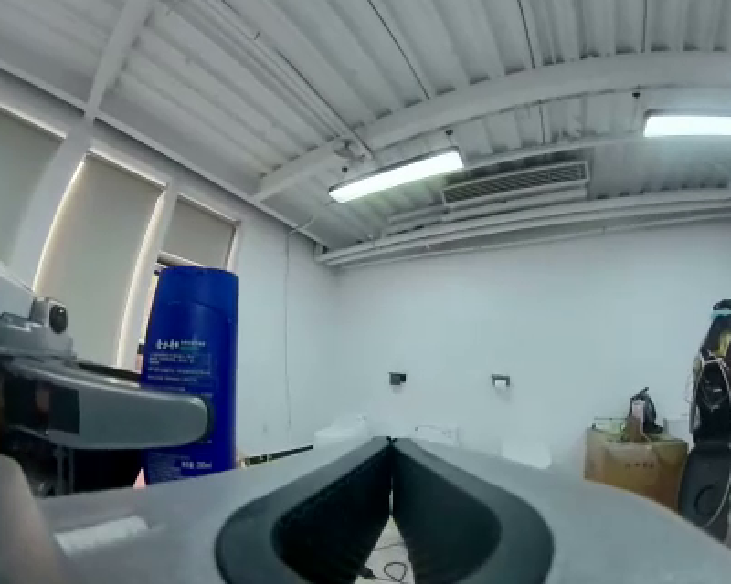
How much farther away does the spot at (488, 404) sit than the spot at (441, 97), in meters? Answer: The gap is 0.75 meters.
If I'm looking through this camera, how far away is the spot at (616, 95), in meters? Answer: Somewhere near 1.16 meters.
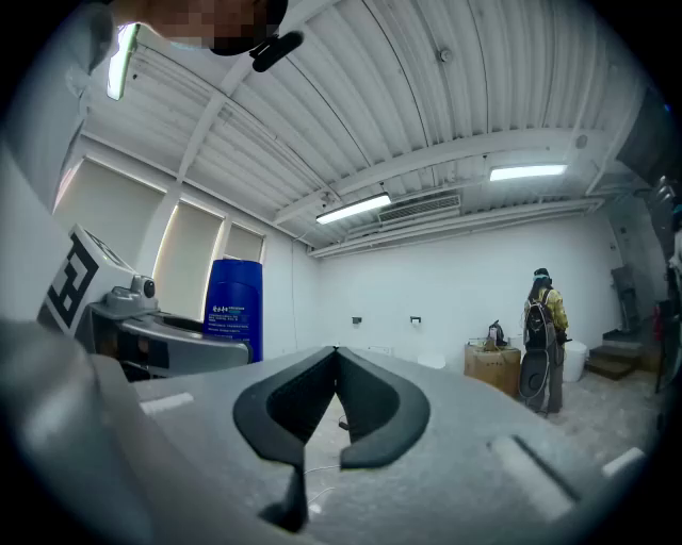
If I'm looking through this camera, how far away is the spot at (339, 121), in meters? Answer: Somewhere near 1.25 meters.
